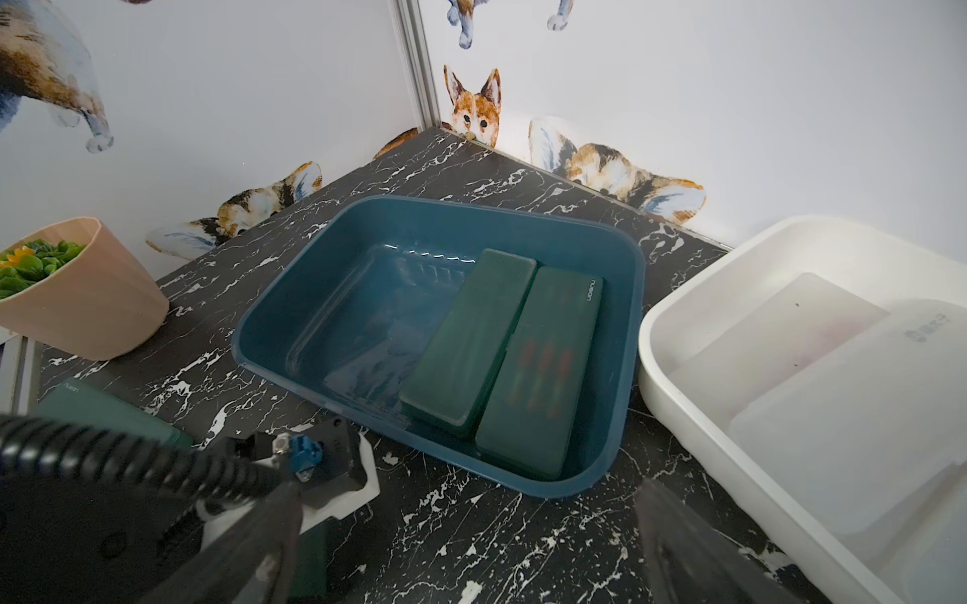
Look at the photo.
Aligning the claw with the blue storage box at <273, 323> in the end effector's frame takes 21.0 centimeters left and 8.8 centimeters down.
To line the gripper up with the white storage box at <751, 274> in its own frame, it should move 24.6 centimeters right and 2.2 centimeters down.
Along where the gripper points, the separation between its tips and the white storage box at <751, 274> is 21.7 centimeters.
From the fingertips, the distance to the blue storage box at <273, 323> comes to 33.8 centimeters.
